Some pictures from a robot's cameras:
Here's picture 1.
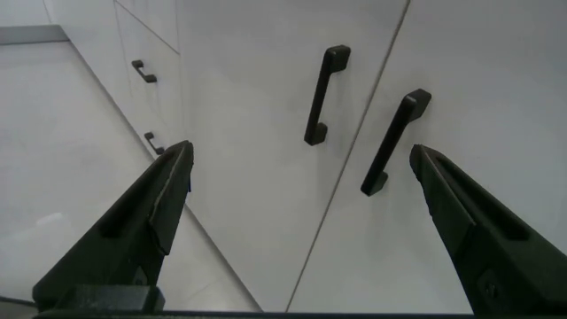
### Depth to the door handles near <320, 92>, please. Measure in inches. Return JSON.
{"result_in": 11}

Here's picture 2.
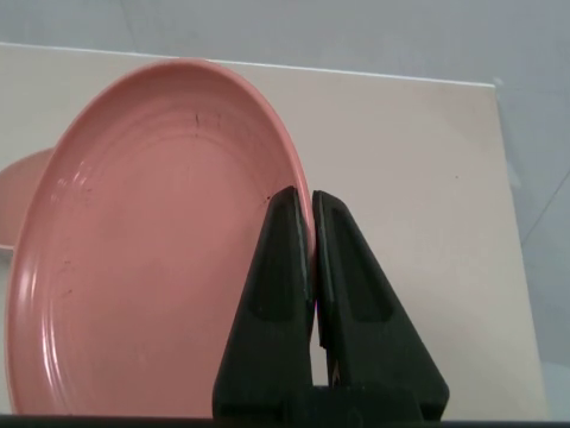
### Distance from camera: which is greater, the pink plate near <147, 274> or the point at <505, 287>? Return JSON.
{"result": "point at <505, 287>"}

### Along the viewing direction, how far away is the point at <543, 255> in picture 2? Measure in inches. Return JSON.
{"result_in": 33}

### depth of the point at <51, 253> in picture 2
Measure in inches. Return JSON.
{"result_in": 7}

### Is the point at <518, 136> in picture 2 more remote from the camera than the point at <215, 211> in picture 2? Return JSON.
{"result": true}

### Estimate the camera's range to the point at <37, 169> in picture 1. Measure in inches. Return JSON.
{"result_in": 39}

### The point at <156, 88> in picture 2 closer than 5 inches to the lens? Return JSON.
{"result": false}

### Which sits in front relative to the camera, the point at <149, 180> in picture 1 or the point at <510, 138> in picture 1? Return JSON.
{"result": "point at <149, 180> in picture 1"}

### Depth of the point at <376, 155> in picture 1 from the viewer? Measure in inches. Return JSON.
{"result_in": 10}

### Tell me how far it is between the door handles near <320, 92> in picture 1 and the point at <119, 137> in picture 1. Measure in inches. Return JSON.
{"result_in": 44}

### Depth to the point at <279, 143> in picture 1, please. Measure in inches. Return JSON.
{"result_in": 15}

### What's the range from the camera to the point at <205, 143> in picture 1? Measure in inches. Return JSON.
{"result_in": 23}

